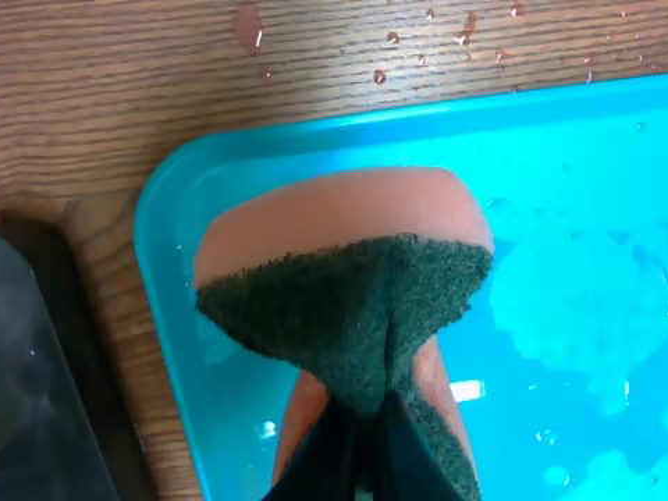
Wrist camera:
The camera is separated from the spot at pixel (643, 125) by 21.9 centimeters.
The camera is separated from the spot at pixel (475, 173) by 22.2 centimeters.
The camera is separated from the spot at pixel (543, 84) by 21.5 centimeters.
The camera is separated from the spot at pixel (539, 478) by 27.3 centimeters.
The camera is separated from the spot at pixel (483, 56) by 21.1 centimeters.
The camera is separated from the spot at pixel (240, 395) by 24.9 centimeters.
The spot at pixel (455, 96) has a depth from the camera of 21.5 centimeters.
